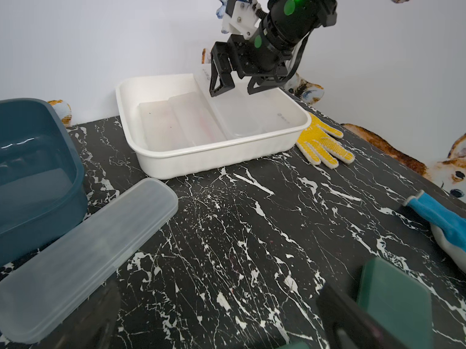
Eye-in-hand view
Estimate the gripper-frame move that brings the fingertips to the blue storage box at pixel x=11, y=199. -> Left 29.8 centimeters, down 6.9 centimeters, forward 18.3 centimeters
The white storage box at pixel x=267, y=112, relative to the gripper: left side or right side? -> Right
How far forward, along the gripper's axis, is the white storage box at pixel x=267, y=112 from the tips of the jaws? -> About 39.3 centimeters
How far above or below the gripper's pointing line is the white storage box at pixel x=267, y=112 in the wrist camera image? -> Up 0.7 centimeters
